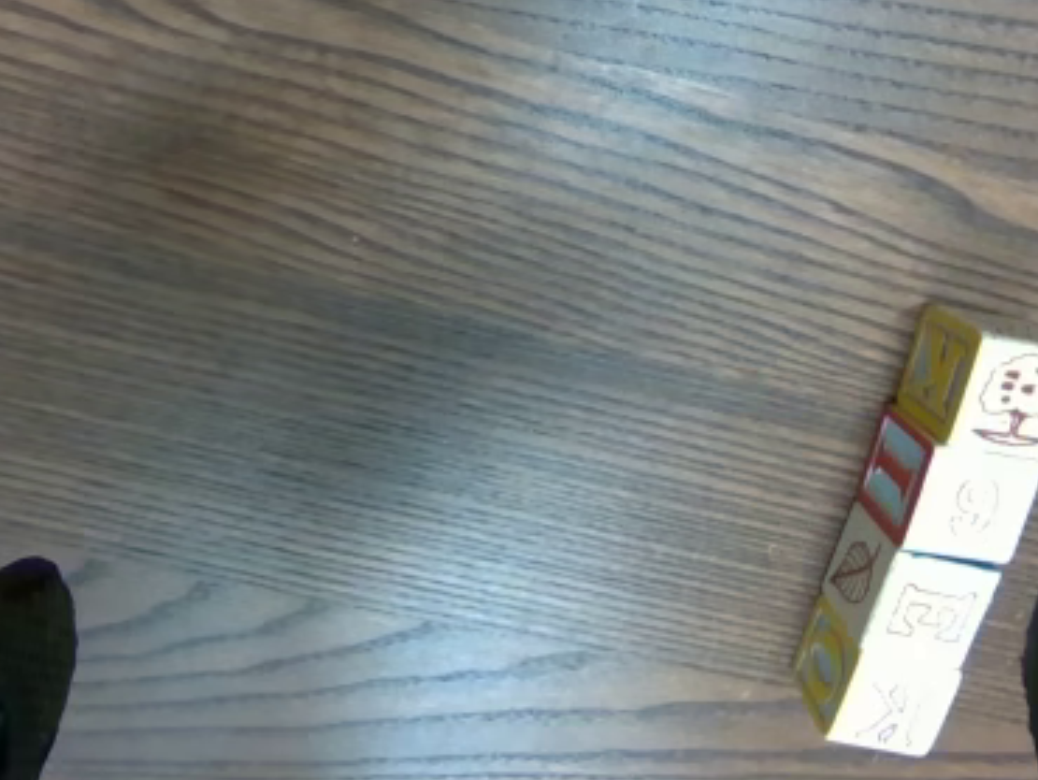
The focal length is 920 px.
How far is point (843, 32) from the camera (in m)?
0.228
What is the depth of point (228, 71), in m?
0.219
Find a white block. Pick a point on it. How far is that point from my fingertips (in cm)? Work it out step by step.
Where the fingertips would meet: at (529, 613), depth ≈ 9.5 cm
White block: at (910, 599), depth ≈ 23.6 cm
Forward = object depth - fingertip depth = 23.6 - 9.5 = 14.1 cm
Right of the fingertips ≈ 9.8 cm
Down from the fingertips ≈ 4.7 cm
Total distance = sqrt(forward^2 + right^2 + down^2) = sqrt(14.1^2 + 9.8^2 + 4.7^2) = 17.8 cm
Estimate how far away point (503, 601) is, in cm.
26.2
